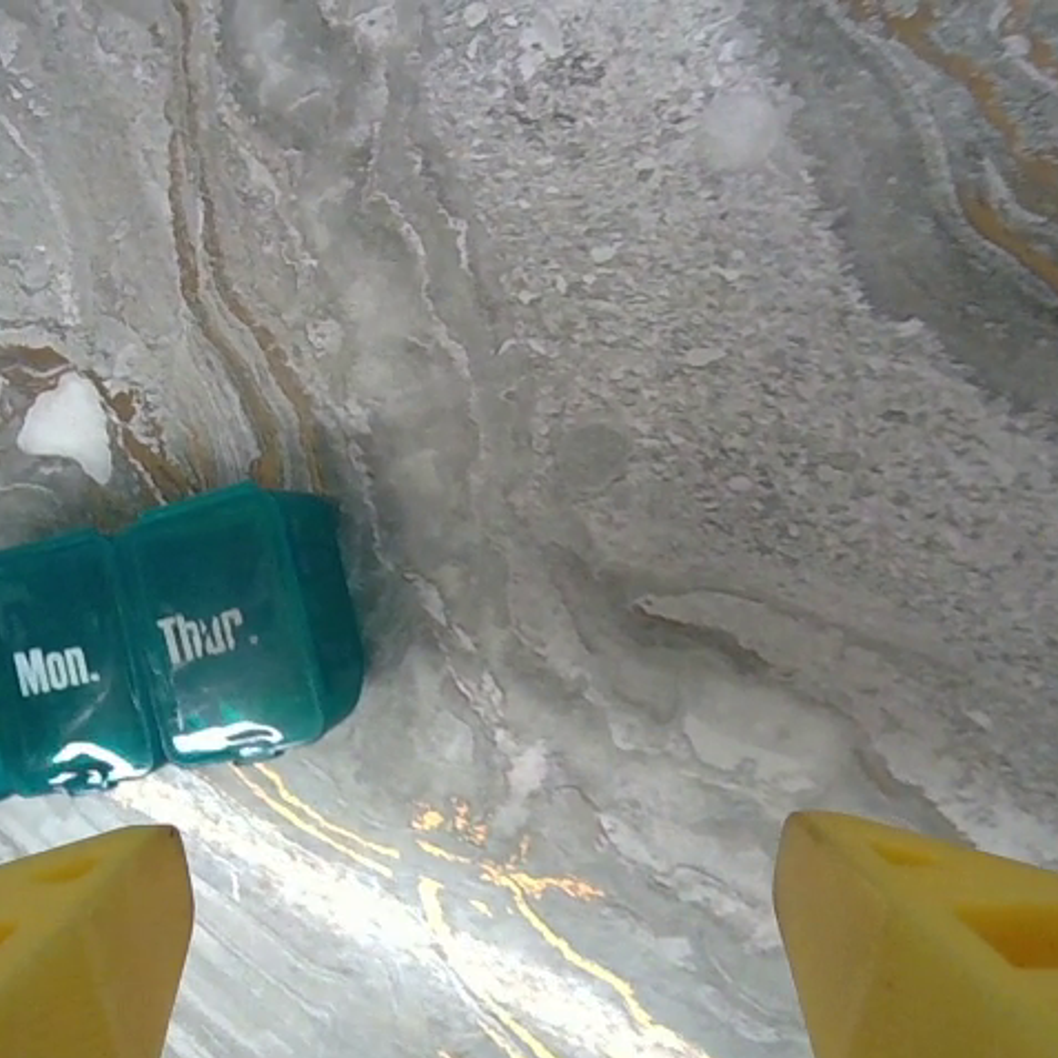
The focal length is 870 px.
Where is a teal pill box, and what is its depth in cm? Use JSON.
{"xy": [191, 637], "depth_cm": 13.0}
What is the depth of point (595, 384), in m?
0.138
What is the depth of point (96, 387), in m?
0.161
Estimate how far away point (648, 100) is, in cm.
13.5
